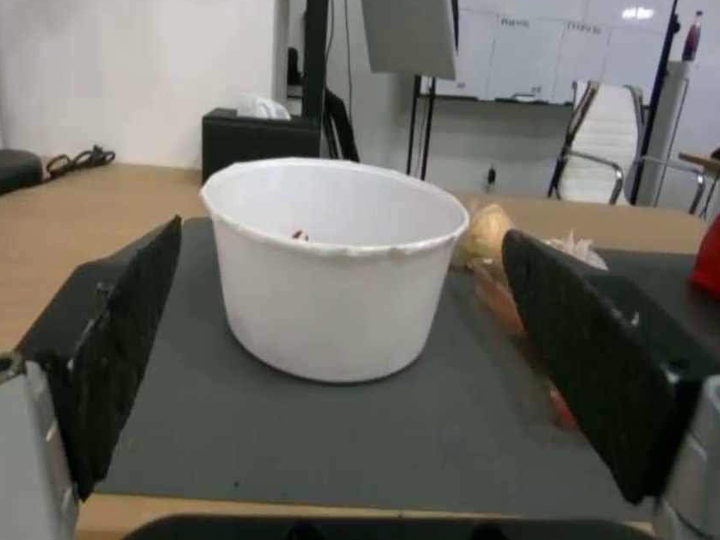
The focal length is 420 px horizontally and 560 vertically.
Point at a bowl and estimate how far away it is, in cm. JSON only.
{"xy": [334, 265], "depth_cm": 27.5}
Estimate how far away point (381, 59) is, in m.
2.047
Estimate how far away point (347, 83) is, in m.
2.993
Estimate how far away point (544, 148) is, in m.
3.144
